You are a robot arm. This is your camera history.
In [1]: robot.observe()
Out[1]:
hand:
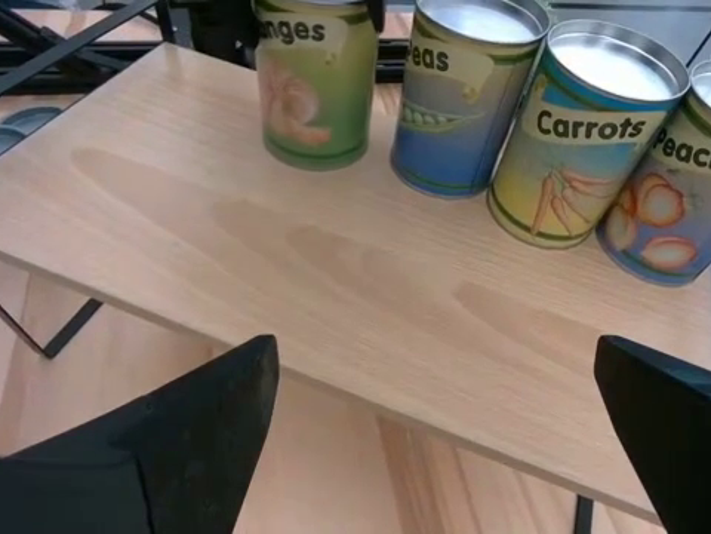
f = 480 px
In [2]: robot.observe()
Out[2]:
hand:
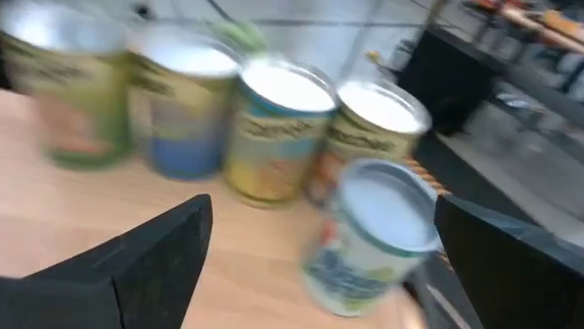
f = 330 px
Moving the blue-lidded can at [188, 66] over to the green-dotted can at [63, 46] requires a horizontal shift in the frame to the left.
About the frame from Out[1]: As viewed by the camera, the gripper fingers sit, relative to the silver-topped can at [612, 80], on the left.
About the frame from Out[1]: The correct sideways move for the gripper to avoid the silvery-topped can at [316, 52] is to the right.
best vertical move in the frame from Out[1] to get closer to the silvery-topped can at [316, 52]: up
